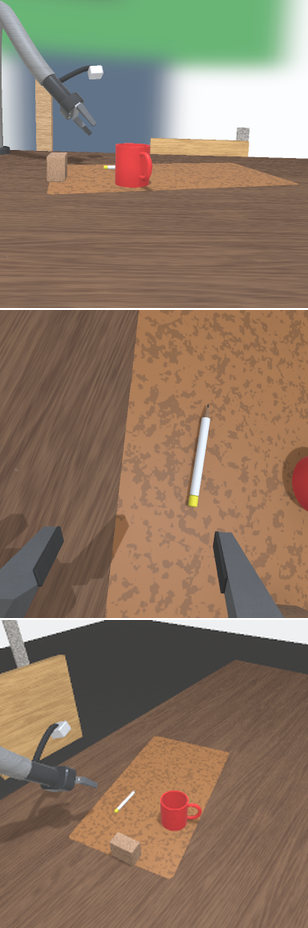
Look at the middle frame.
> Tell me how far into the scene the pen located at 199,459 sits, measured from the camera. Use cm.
About 26.2 cm.
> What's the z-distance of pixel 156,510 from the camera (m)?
Maybe 0.250 m.
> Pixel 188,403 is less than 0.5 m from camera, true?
yes
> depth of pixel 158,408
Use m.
Its depth is about 0.267 m.
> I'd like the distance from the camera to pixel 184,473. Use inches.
It's about 10.4 in away.
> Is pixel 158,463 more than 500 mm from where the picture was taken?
no
